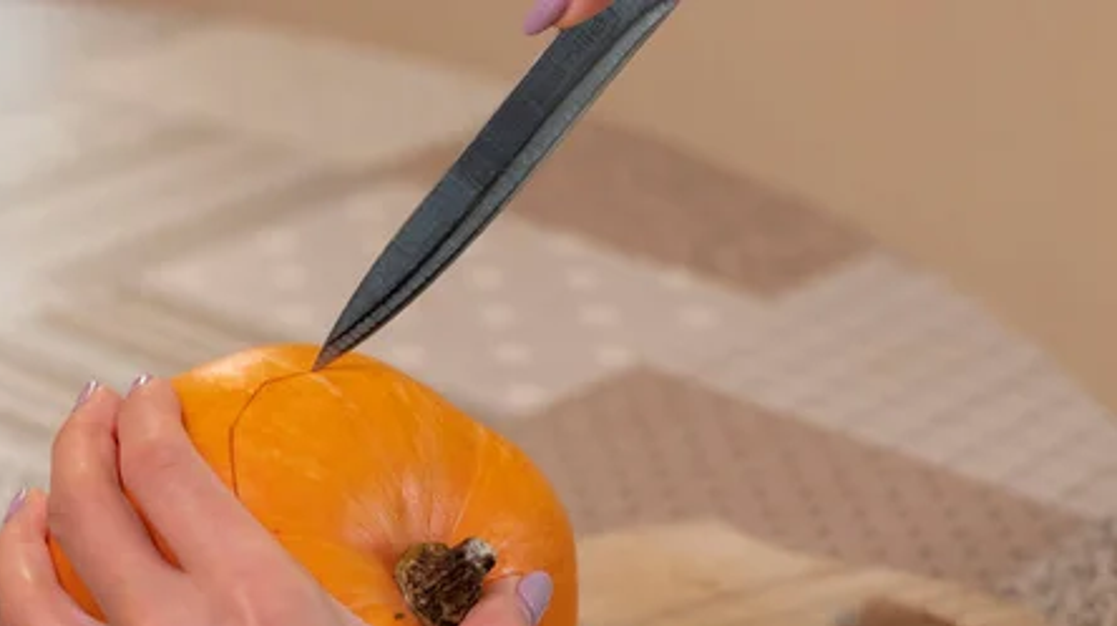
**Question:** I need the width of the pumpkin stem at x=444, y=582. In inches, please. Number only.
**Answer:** 0.9

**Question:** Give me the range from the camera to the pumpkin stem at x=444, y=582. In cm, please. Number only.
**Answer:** 80.5

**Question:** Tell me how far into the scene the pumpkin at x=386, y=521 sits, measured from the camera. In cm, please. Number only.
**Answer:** 82.6

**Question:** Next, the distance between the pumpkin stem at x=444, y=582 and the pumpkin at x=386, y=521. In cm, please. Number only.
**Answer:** 3.0

